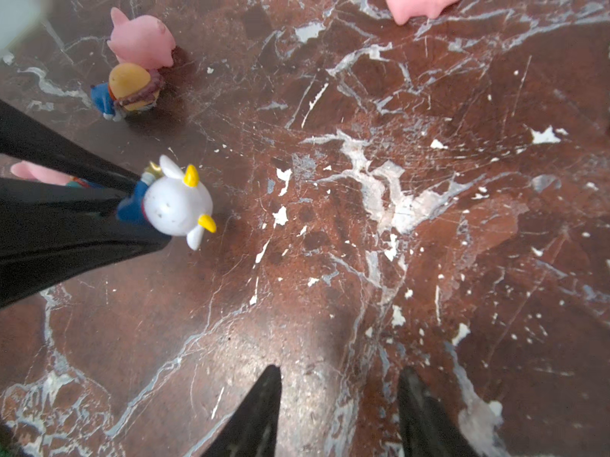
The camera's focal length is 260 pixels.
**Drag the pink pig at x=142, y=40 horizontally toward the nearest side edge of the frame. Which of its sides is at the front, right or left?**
Left.

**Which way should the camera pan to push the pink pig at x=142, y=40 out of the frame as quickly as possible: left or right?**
Right.

